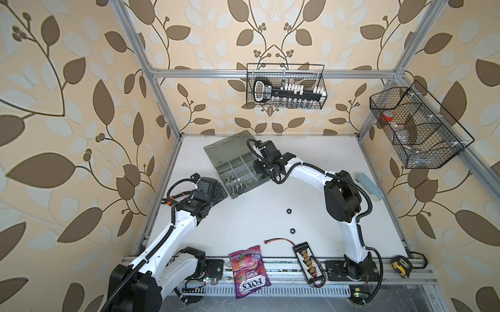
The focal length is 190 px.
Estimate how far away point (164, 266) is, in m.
0.451
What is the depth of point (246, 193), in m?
0.974
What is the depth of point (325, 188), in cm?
54.4
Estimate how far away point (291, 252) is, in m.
0.808
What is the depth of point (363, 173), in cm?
97.5
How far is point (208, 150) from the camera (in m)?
1.144
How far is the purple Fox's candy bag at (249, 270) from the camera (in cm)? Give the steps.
Edges: (233, 275), (265, 266)
True span ≈ 12.8 cm
Apparent span = √((265 − 233)² + (275 − 266)²) = 33 px
Distance from the camera = focal length × true span / apparent span = 190 × 12.8 / 33 = 73.7 cm
